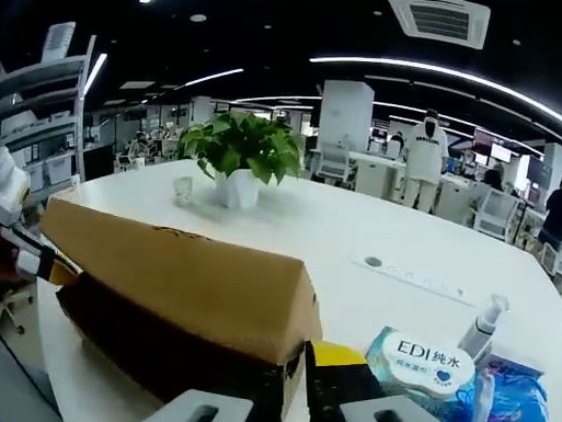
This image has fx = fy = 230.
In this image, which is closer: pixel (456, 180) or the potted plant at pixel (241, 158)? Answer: the potted plant at pixel (241, 158)
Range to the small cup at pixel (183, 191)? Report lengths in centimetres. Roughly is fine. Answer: about 72 cm
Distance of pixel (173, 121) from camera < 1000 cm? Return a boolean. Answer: true
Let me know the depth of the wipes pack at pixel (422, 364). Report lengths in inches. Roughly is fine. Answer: about 6 in
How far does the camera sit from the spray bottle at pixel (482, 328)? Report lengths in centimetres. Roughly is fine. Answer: about 17 cm
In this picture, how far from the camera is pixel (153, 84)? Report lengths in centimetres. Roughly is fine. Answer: about 508 cm
